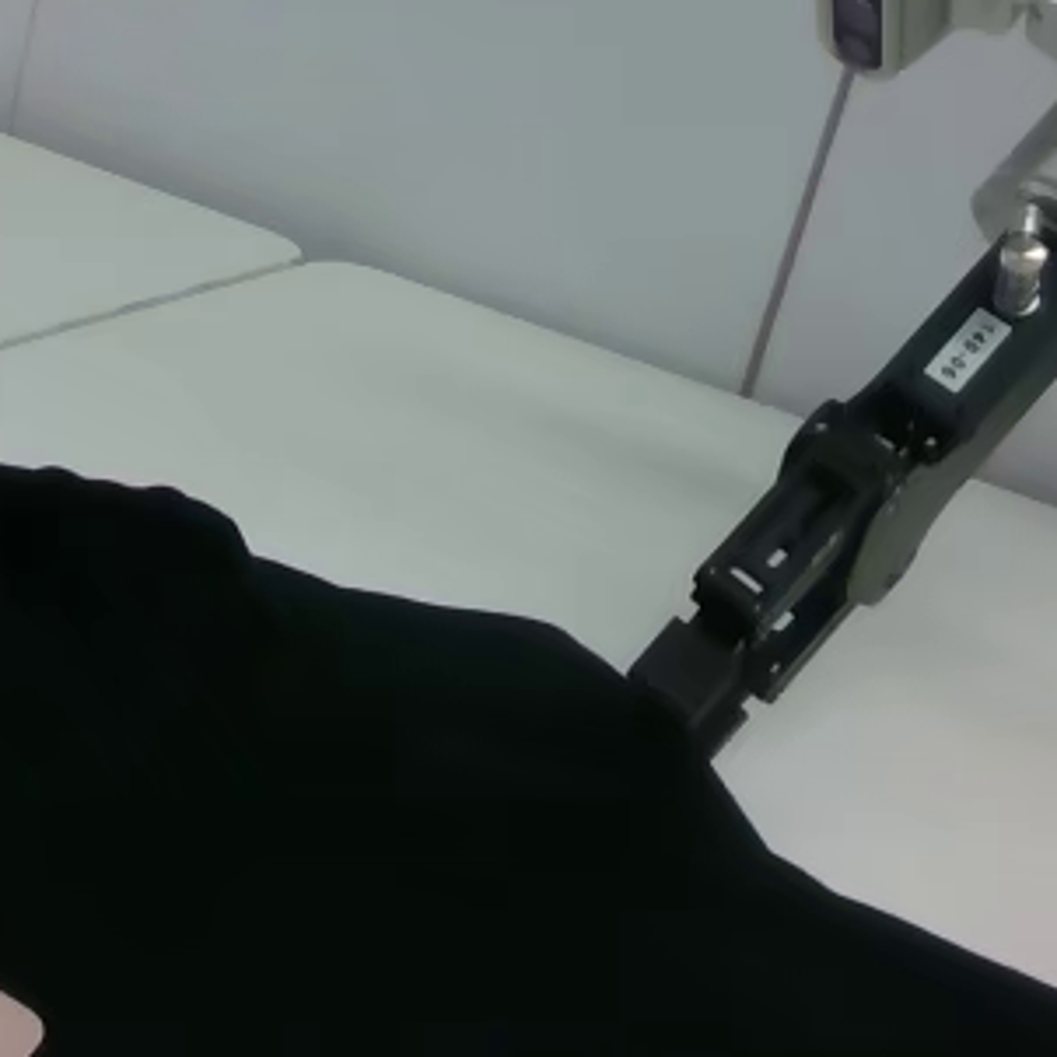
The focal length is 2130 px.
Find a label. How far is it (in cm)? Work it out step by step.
Pixel: (964, 355)
Endpoints: (938, 384), (996, 318)
Apparent size = √((996 - 938)² + (384 - 318)²) = 88 px
Real size ≈ 2.3 cm
Distance from the camera = focal length · real size / apparent size = 2130 · 2.3 / 88 = 55.7 cm
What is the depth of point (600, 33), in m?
0.894
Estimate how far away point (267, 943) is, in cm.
40.6
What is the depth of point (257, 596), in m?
0.532
